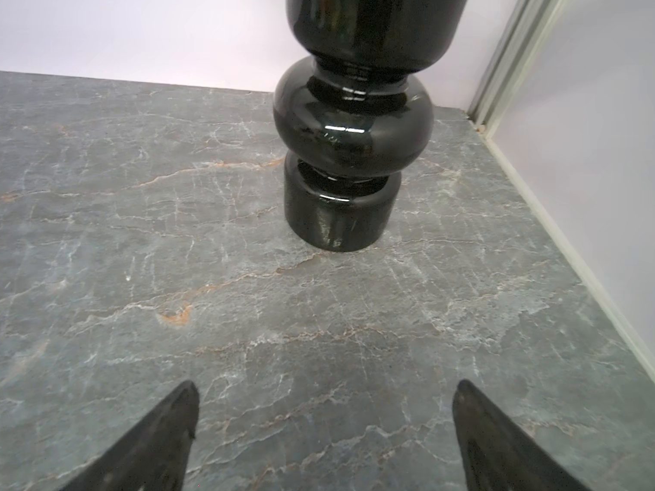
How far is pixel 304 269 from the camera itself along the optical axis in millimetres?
213

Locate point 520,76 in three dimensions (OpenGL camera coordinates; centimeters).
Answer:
(24.4, 20.0, -36.3)

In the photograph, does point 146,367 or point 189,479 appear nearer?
point 189,479

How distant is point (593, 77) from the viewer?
0.279 m

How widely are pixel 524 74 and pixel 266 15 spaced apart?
0.322 metres

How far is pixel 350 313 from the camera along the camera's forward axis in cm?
19.6

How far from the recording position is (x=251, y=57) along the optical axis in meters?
0.350

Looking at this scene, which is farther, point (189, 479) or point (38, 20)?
point (38, 20)

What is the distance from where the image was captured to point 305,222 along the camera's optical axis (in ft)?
0.709

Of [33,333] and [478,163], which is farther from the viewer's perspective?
[478,163]

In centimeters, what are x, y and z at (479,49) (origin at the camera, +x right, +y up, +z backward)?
(19.3, 23.3, -36.3)

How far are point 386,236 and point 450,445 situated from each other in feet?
0.447

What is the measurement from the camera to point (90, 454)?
13.7 cm

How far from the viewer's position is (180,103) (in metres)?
0.338

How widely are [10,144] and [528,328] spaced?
458mm

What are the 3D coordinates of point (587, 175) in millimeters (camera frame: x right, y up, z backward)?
(247, 62, -277)

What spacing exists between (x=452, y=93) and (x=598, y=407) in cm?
36.1

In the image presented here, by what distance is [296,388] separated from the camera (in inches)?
6.52

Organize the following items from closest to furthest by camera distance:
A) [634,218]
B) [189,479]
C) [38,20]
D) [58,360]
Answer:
[189,479]
[58,360]
[634,218]
[38,20]

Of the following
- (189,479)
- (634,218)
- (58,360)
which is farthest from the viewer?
(634,218)

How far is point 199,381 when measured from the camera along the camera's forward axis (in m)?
0.162

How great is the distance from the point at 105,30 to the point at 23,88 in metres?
0.113

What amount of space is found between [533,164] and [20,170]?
1.673 ft
